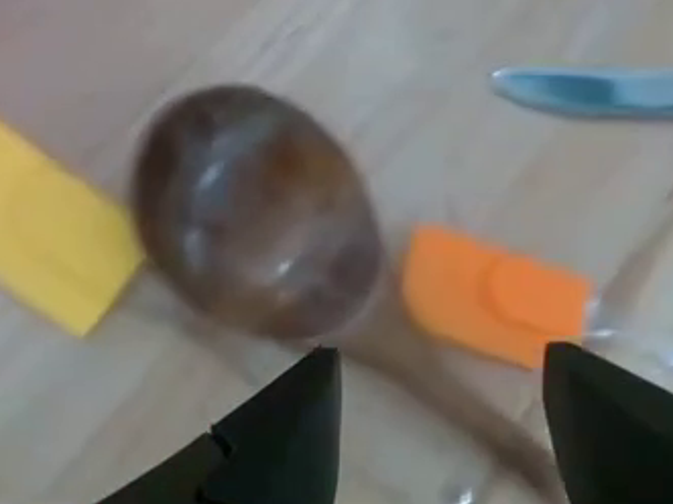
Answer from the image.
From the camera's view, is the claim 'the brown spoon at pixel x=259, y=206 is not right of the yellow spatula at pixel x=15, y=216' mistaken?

yes

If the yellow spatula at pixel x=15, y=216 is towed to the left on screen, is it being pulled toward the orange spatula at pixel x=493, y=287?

no

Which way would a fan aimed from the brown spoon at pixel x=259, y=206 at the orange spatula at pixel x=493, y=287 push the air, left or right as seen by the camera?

right

